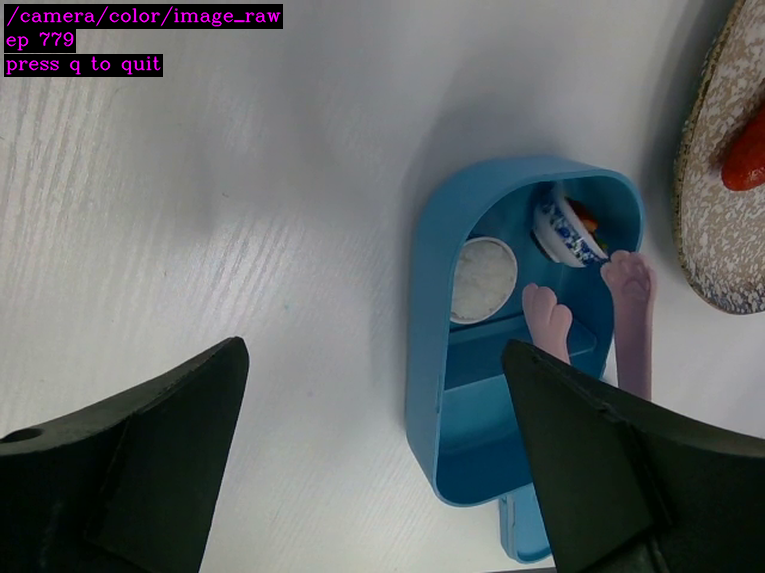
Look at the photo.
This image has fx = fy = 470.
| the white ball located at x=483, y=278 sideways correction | right 4.6cm |
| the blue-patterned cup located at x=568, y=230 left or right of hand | right |
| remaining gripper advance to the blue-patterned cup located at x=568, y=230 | 7.5cm |
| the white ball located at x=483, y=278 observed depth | 20.7cm |
